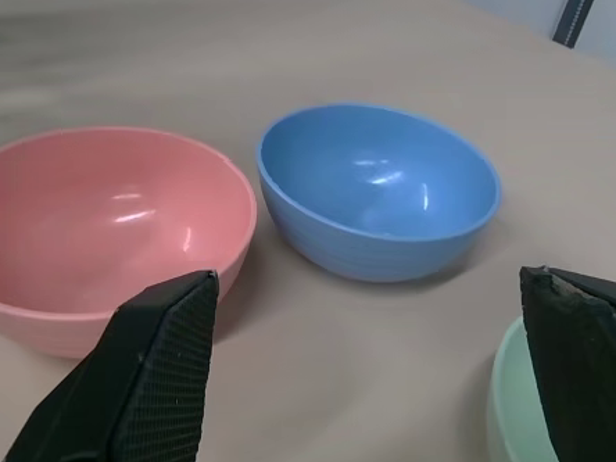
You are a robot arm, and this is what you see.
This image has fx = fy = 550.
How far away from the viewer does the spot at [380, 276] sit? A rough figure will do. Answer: 27 cm.
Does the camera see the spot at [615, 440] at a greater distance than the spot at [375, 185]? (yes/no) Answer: No.
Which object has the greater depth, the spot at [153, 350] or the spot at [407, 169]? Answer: The spot at [407, 169].
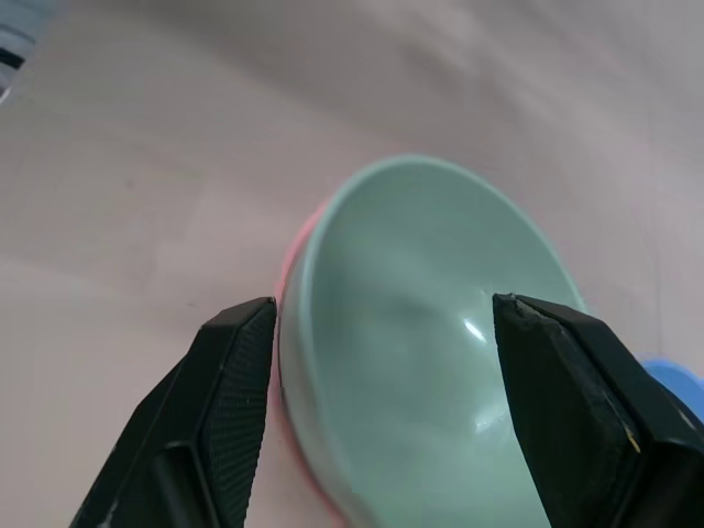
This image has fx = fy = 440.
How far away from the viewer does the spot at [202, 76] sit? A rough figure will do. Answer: 18 cm.
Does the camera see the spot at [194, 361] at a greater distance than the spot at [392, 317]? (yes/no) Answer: No.
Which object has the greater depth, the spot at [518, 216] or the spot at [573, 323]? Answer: The spot at [518, 216].
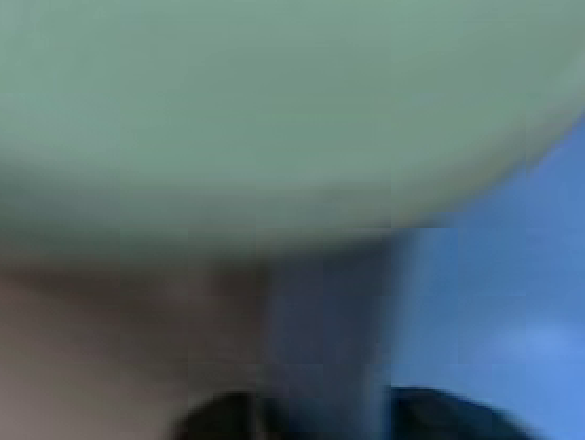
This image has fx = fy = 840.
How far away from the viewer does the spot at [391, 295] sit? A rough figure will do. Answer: 7 cm.
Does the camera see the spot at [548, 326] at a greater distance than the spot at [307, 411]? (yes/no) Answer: Yes.
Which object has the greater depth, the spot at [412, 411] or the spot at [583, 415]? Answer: The spot at [583, 415].
